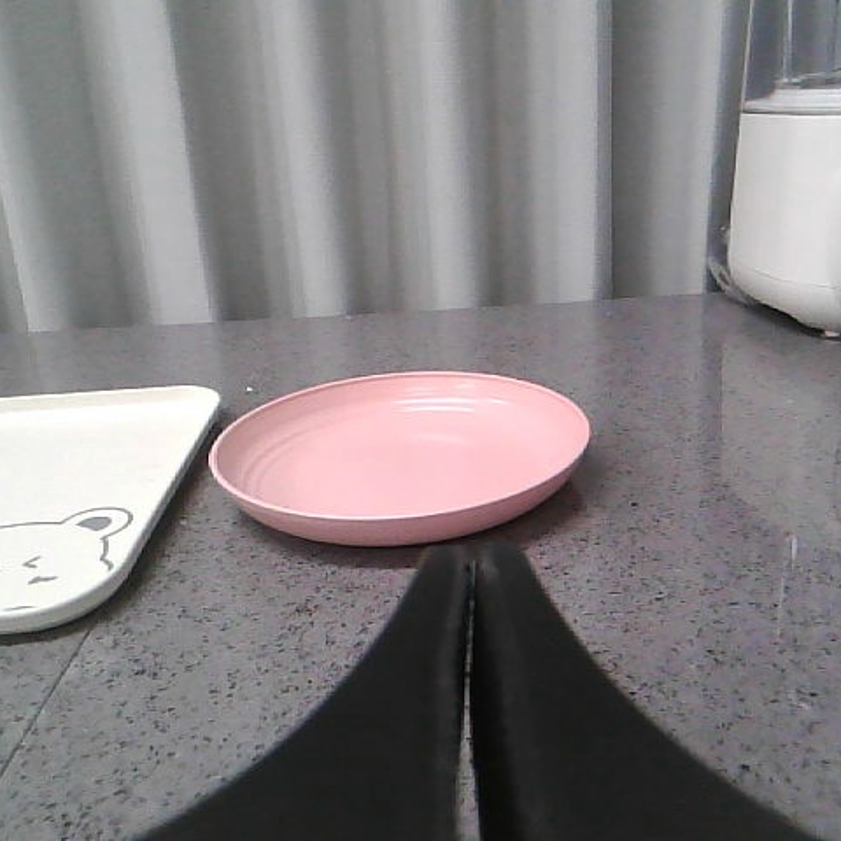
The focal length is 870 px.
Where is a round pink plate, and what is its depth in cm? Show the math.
Position in the image: (388, 459)
Opposite edges: (213, 471), (585, 446)
Apparent size = √((585 - 213)² + (471 - 446)²) = 373 px
Real size ≈ 18.2 cm
Depth = focal length × real size / apparent size = 870 × 18.2 / 373 = 42.5 cm
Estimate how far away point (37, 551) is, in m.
0.397
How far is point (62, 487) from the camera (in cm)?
46.0
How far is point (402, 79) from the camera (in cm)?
76.9
